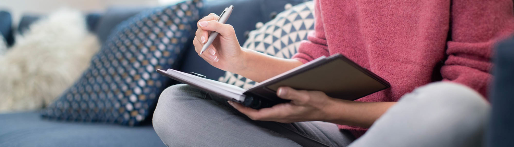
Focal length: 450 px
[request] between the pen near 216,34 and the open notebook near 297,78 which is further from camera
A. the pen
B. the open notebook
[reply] A
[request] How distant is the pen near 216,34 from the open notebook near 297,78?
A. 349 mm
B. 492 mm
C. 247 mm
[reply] C
